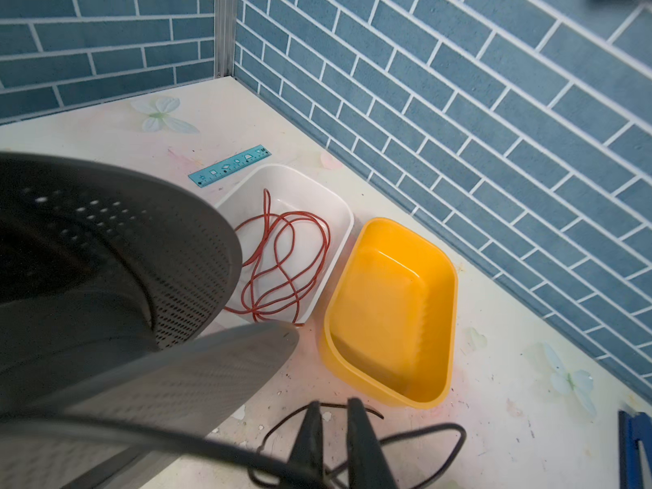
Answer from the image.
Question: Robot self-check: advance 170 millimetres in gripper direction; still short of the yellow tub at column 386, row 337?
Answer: yes

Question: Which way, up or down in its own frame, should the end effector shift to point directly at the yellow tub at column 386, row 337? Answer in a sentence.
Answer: For pointing at the yellow tub at column 386, row 337, the required vertical shift in the gripper frame is down.

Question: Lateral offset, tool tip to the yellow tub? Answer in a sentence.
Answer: Seen from the wrist camera, the yellow tub is offset from the fingertips by 82 millimetres right.

